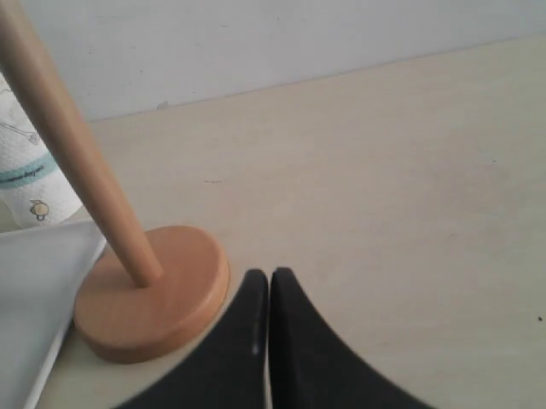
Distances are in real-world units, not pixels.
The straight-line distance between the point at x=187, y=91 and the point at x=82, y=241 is 33.0 cm.
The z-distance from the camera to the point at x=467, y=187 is 38.5 cm.
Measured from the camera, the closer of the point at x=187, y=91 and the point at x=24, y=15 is the point at x=24, y=15.
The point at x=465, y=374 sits 25.1 cm from the camera.
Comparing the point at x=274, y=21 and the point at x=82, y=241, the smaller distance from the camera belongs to the point at x=82, y=241.
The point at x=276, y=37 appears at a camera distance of 63.1 cm.
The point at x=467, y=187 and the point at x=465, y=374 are 18.5 cm apart.
